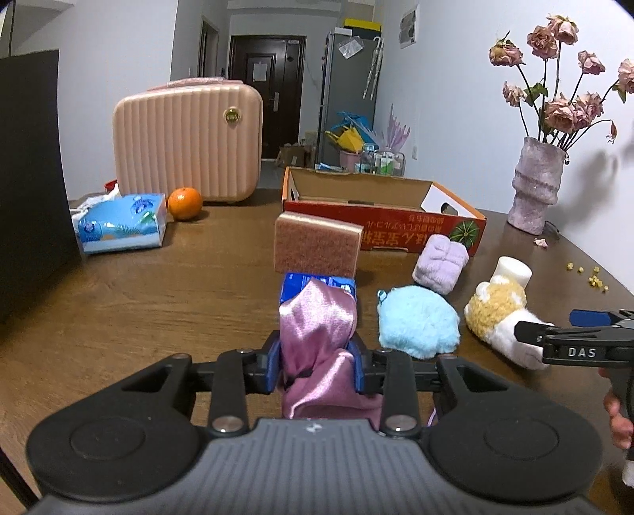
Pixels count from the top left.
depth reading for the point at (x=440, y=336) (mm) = 251
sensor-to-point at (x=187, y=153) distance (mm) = 487
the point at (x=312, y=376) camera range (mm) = 120
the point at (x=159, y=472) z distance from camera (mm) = 39
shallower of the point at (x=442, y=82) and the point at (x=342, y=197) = point at (x=342, y=197)
